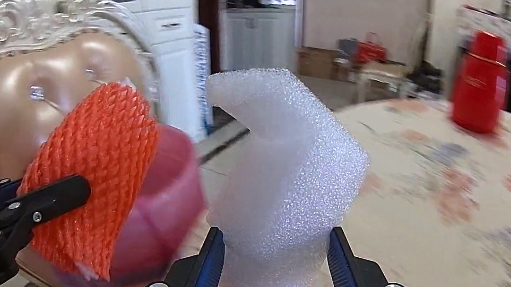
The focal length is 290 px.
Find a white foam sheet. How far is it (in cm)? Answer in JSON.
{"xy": [297, 175], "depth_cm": 10.2}
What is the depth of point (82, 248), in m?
0.14
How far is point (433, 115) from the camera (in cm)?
63.5
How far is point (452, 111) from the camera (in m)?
0.60
